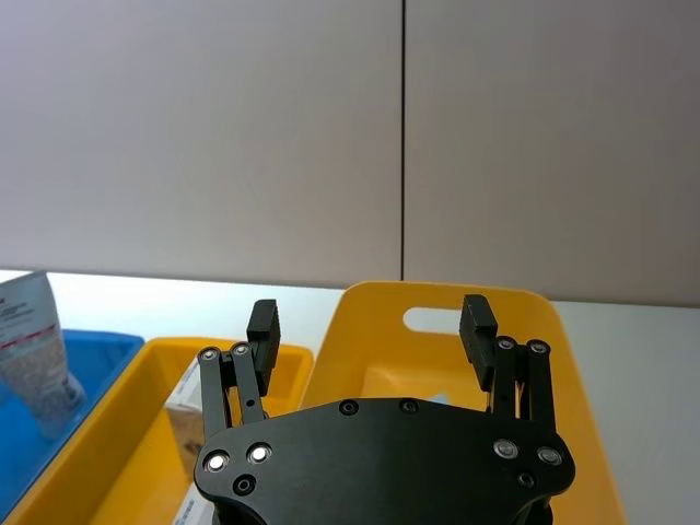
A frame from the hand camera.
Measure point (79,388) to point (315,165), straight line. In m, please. It's about 0.332 m.
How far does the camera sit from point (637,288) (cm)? 50.4 cm.
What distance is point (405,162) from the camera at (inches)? Maybe 18.5 in.
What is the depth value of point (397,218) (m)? The camera is 0.508 m from point (397,218).
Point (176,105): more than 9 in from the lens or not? yes
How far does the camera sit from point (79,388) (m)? I'd say 0.414 m.
